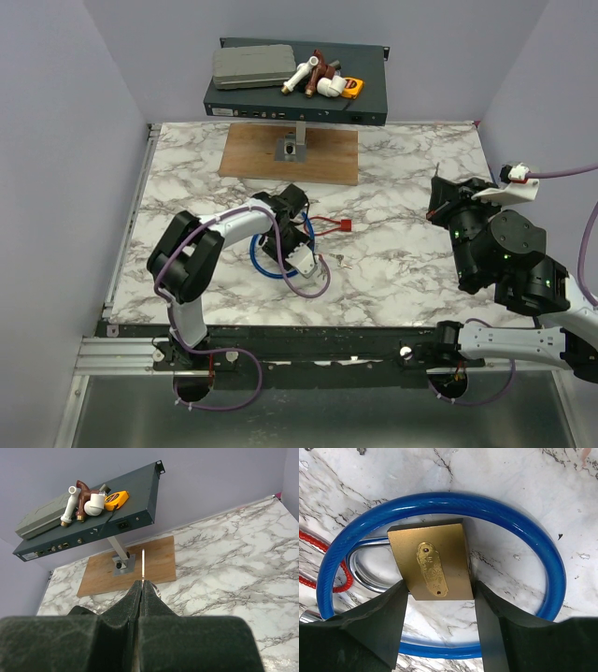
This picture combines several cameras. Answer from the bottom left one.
Prompt: is the spot at (237,601) closer than 100cm to the camera
Response: yep

Prompt: how far is the spot at (126,566) from the spot at (3,590) in real life
Response: About 55.1cm, straight-line.

Prompt: Say the depth of the spot at (73,613).
Response: 51.1cm from the camera.

